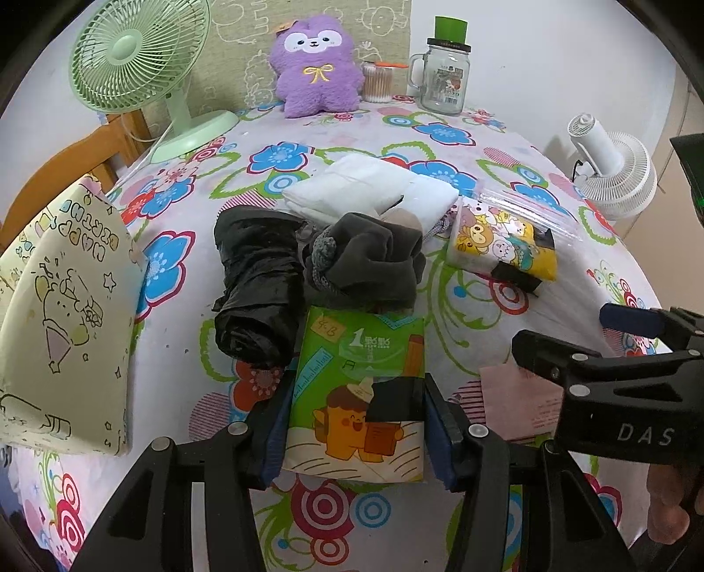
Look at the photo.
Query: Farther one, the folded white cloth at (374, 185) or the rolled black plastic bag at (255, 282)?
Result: It's the folded white cloth.
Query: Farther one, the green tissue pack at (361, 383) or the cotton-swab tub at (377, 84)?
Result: It's the cotton-swab tub.
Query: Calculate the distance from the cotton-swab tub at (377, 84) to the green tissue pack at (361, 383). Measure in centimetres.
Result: Roughly 48.1 cm.
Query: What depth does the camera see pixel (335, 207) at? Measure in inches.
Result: Close to 6.3 in.
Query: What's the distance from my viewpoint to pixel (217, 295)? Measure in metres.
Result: Roughly 0.155 m.
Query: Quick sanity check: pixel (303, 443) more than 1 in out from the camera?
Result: Yes
